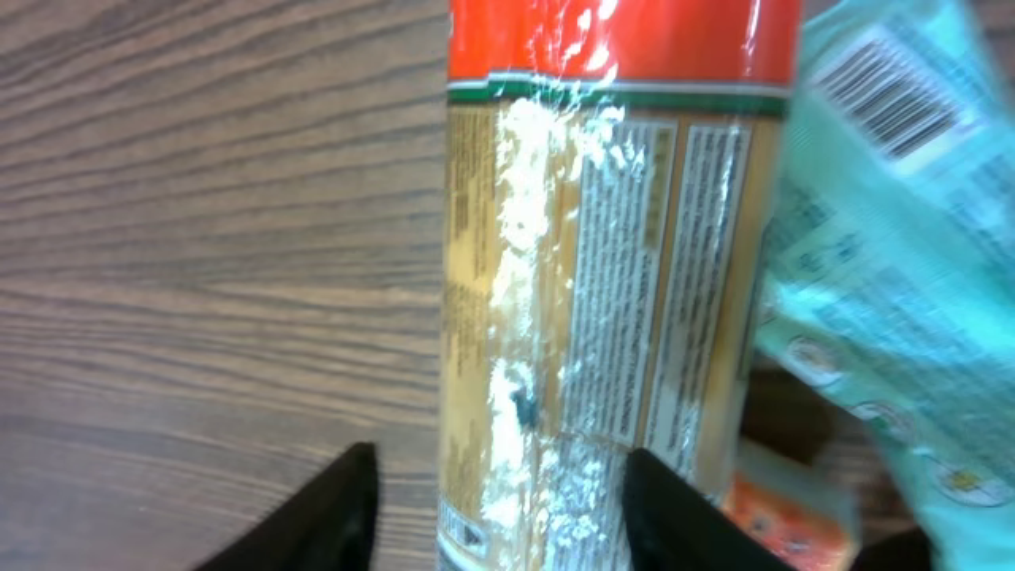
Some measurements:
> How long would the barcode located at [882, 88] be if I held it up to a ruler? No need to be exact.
1 inch
